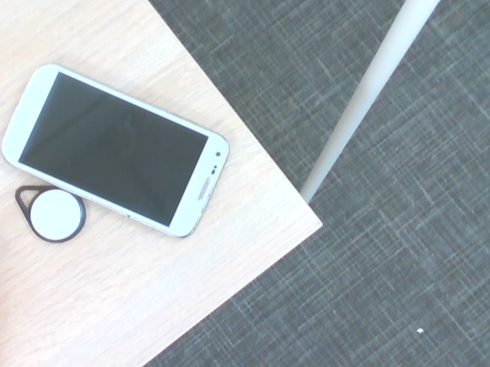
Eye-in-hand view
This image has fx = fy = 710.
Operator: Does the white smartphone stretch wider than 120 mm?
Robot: Nope.
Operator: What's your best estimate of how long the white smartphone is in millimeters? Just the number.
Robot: 129
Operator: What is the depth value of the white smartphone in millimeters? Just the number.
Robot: 432
